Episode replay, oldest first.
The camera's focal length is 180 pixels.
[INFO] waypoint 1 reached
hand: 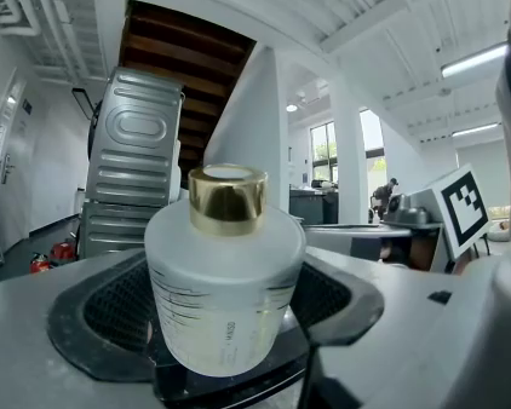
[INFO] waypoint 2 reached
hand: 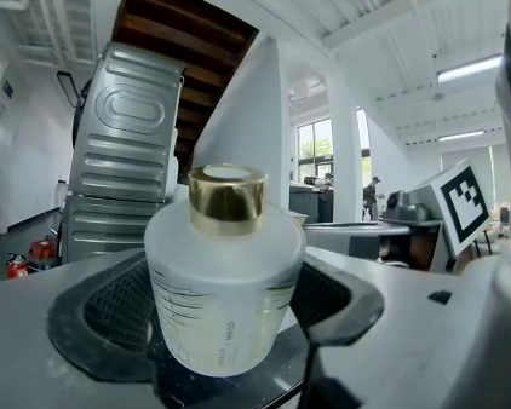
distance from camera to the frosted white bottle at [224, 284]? roughly 0.07 metres
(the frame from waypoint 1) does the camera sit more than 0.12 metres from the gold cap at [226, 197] no
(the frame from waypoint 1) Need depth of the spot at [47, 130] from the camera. roughly 1.47 metres
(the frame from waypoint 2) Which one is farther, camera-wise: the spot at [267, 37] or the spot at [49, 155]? the spot at [49, 155]
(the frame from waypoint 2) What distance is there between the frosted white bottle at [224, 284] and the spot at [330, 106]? roughly 2.28 metres
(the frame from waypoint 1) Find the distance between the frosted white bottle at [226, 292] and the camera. roughly 0.06 metres
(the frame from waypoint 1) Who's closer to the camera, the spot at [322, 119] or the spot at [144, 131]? the spot at [144, 131]
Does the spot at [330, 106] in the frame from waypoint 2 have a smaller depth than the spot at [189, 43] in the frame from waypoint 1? no
